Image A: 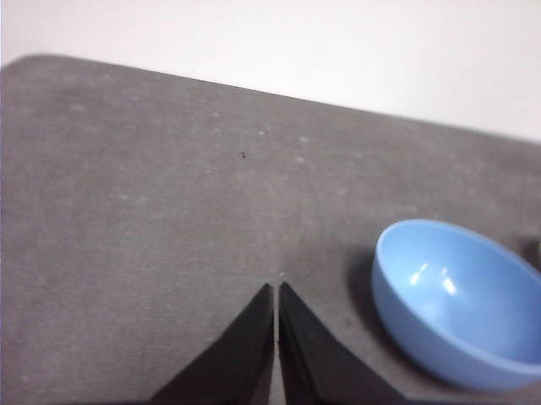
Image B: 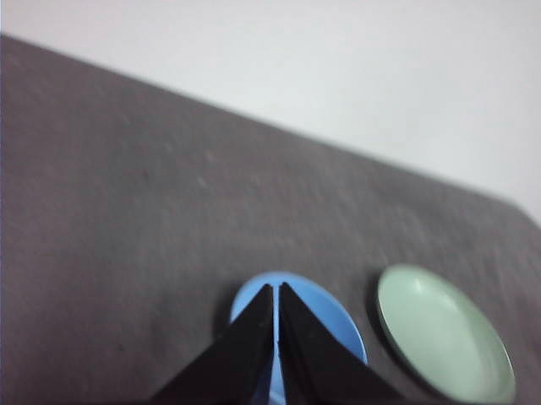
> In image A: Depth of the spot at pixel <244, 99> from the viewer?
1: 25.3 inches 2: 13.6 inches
1
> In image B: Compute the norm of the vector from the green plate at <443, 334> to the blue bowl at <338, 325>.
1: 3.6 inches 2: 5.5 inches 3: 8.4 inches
3
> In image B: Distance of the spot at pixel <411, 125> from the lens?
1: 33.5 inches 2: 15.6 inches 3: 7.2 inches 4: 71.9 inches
1
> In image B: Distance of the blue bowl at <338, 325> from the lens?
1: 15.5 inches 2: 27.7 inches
1
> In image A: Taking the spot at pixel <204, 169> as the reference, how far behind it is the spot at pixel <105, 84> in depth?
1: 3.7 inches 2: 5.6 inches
2
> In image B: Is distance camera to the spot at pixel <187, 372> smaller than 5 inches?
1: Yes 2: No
1
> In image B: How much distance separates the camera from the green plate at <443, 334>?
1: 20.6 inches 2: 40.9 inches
1
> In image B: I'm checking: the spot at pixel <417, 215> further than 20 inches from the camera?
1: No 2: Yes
2
